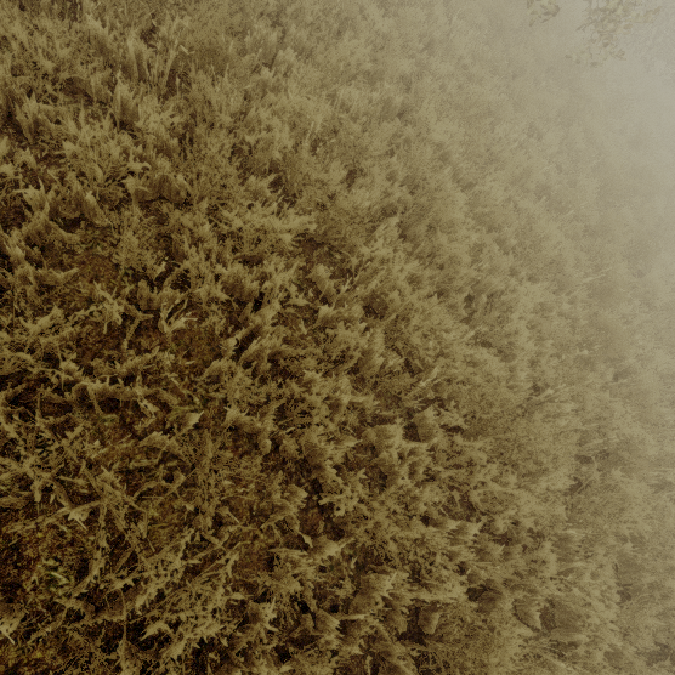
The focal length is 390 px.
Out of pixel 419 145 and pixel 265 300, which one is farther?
pixel 419 145

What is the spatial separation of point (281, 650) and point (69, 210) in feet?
11.8

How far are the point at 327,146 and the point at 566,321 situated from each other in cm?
394

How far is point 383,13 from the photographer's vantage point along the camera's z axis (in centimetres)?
621

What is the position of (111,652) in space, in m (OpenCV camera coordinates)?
(-1.35, 1.87, 2.17)

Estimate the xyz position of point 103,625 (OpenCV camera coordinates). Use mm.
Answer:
(-1406, 1735, 2202)

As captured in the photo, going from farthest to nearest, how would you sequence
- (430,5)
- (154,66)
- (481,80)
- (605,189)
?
(605,189), (481,80), (430,5), (154,66)

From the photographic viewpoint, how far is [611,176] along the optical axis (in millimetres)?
8094

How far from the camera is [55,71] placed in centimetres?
334

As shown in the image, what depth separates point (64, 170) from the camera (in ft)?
9.67

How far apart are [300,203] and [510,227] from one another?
3.55 m

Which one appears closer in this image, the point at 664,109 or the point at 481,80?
the point at 481,80

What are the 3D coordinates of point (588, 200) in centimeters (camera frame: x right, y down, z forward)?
(439, -238, 712)

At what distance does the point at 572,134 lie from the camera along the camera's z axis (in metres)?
8.25

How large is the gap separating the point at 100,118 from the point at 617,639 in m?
6.80

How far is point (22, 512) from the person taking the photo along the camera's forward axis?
2.21 m

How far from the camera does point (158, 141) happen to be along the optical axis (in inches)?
135

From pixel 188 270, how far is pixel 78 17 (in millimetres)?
2592

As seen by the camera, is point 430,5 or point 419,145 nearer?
point 419,145

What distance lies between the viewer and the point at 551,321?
560 cm

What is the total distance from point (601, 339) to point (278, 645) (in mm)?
6109

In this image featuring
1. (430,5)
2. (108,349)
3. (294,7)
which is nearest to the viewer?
(108,349)

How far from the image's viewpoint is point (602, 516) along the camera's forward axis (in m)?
4.23
